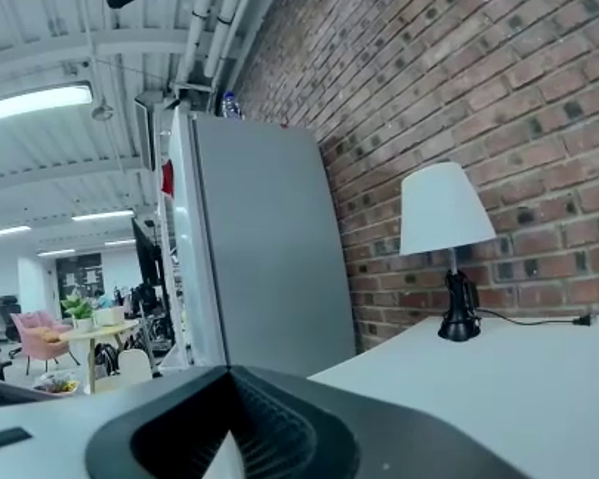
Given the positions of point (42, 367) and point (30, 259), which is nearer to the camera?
point (42, 367)

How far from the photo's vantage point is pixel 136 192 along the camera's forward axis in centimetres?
320.2

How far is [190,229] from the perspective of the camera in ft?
1.844

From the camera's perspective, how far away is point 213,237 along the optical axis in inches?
23.14

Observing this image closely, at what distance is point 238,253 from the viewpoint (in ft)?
2.034

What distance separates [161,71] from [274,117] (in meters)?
1.362

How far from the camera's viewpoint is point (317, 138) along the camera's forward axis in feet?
3.250

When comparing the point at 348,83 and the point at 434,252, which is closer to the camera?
the point at 434,252

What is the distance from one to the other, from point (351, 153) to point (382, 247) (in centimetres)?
36.3

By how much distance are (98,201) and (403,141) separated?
14.022ft

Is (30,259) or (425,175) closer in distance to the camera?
(425,175)

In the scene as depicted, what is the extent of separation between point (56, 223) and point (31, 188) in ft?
2.997

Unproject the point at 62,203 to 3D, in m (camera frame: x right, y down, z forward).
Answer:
(-3.870, -0.758, 2.405)

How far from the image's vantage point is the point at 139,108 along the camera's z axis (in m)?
1.567

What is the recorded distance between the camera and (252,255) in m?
0.642

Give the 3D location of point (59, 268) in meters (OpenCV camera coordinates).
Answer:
(-4.355, 0.446, 2.580)

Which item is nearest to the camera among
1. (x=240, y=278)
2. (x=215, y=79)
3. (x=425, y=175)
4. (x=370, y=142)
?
(x=425, y=175)

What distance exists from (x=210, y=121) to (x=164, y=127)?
0.750 metres

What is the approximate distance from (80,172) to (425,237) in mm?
3658

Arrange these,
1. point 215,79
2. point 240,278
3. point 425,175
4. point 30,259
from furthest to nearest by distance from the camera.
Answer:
point 30,259 > point 215,79 > point 240,278 > point 425,175

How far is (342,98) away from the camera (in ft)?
2.747

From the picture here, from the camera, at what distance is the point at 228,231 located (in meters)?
0.616

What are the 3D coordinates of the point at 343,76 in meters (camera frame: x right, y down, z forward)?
(0.203, -0.627, 0.808)
